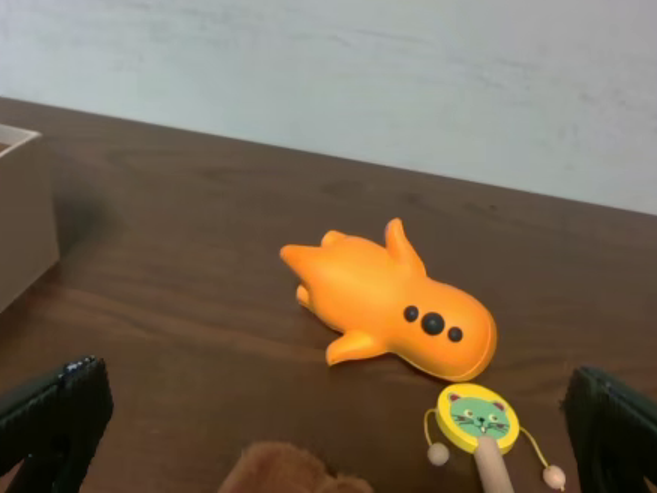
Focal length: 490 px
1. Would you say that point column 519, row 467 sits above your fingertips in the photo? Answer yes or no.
No
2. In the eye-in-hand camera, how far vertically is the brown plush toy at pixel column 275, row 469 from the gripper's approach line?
Down 10.0 centimeters
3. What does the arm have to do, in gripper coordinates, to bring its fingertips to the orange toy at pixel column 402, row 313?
Right 4.2 centimeters, down 10.7 centimeters, forward 18.0 centimeters
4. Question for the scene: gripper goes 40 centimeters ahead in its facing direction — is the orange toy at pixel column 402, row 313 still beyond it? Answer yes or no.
No
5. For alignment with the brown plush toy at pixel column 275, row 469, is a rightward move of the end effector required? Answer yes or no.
No
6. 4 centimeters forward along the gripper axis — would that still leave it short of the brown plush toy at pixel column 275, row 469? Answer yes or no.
Yes
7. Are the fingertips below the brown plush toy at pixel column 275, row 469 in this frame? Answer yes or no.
No
